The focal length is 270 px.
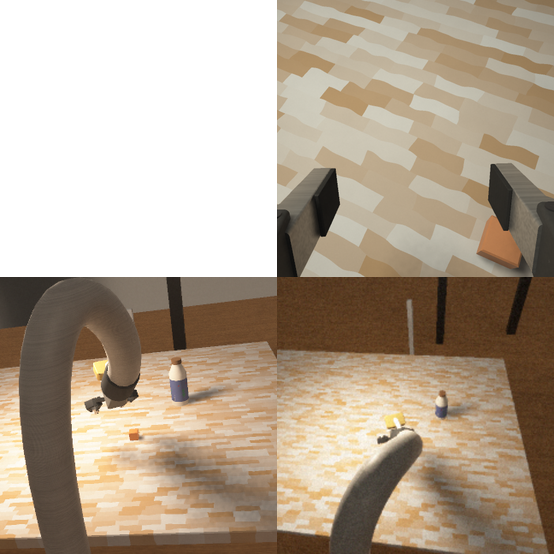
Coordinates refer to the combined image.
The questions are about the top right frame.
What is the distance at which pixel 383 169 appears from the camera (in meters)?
0.226

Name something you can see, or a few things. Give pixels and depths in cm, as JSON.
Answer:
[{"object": "block", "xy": [498, 245], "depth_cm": 17.1}]

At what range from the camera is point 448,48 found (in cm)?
28.5

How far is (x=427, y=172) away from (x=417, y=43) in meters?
0.146

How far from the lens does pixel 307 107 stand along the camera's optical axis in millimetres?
261

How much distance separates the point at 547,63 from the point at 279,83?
26.7 cm

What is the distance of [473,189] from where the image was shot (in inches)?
8.41

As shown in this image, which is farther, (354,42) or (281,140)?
(354,42)

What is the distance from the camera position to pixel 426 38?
29.4 centimetres

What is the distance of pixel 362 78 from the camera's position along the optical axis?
27.3cm

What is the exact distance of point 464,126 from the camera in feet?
0.788

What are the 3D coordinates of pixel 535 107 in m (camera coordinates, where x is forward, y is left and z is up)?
(0.245, -0.108, 0.028)

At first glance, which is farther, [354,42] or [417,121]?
[354,42]

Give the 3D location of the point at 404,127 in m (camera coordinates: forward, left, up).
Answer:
(0.244, 0.009, 0.010)

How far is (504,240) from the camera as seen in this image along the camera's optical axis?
172mm

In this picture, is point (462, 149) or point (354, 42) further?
point (354, 42)

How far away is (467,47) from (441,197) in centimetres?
16.1

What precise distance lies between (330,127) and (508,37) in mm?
202
